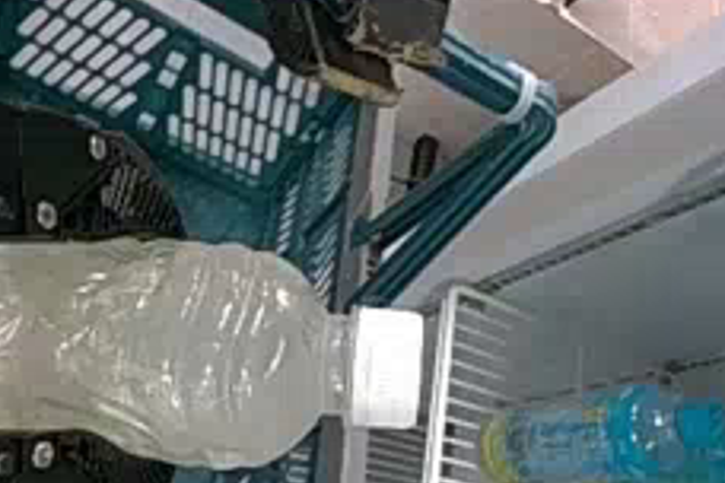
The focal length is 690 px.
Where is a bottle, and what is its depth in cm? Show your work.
Pixel: (170, 344)
Endpoints: (115, 443), (129, 240)
Span in pixels = √((129 − 115)² + (443 − 240)²) = 203 px
Physical span ≈ 4.4 cm
Depth = focal length × physical span / span in pixels = 690 × 4.4 / 203 = 15.0 cm
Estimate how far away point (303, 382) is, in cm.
15.6
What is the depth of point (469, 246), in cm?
56.5
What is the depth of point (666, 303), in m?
0.61
